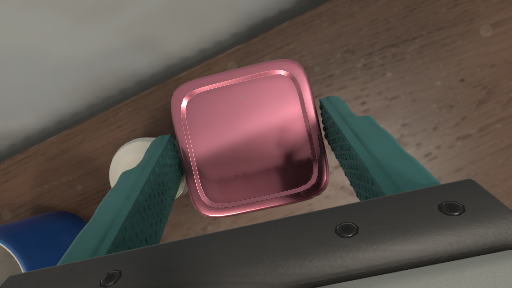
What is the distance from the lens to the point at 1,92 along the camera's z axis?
0.774 ft

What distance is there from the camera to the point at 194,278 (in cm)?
6.5

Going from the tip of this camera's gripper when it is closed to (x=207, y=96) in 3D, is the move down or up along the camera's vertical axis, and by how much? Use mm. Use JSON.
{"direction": "up", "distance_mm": 21}

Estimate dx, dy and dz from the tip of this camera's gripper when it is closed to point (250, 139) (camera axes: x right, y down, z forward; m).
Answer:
(0.001, 0.002, -0.009)

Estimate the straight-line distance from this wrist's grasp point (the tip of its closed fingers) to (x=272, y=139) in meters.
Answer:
0.02

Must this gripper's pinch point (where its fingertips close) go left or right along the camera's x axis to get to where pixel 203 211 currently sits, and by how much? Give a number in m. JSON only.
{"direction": "left", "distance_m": 0.024}

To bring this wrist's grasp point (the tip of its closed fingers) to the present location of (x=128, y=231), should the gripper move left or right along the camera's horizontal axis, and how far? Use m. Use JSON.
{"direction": "left", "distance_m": 0.039}

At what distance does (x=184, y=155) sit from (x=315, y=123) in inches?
2.81

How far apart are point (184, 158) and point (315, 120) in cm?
7.2

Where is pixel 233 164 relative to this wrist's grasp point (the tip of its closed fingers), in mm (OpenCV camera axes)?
(-8, 15, -8)

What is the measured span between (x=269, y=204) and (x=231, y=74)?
71mm

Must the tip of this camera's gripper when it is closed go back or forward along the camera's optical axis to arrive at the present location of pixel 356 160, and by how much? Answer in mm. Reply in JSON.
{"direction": "back", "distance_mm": 68}

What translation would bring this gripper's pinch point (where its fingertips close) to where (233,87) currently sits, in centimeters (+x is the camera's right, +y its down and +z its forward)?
(-0.8, -2.6, -0.8)

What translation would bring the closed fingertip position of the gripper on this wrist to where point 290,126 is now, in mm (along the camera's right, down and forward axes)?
(22, -5, -10)

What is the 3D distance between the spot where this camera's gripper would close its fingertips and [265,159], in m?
0.02

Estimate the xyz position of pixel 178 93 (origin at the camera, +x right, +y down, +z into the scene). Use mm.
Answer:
(-42, -27, 179)

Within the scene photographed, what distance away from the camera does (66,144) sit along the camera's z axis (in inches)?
13.33

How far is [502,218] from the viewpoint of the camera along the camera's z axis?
0.198 ft

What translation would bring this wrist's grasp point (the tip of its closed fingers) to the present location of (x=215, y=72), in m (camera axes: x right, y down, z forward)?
(-0.036, -0.066, 0.141)

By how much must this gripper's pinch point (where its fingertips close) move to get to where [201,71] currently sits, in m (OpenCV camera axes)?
(-0.050, -0.067, 0.142)
